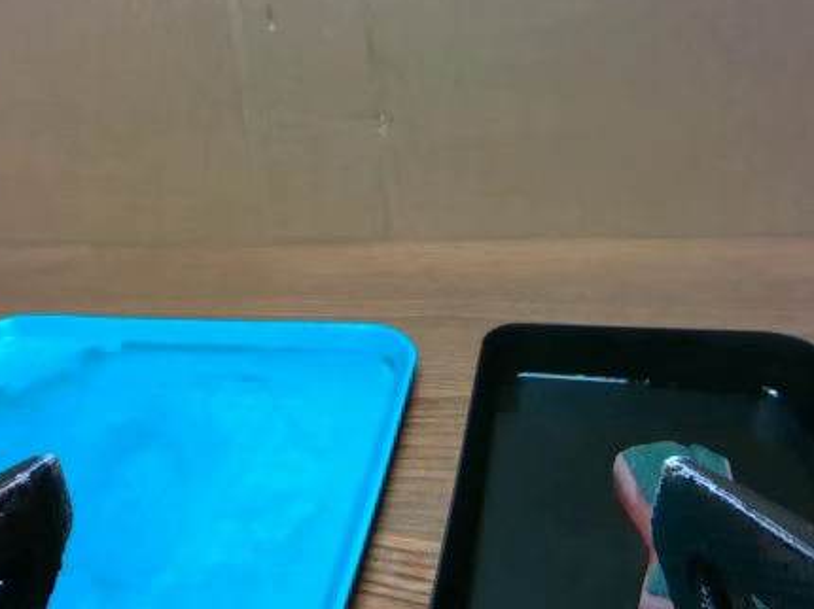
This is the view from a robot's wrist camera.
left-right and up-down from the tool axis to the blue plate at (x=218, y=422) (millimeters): left 95, down 195
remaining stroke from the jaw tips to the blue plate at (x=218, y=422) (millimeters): 257
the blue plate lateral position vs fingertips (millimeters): left 95
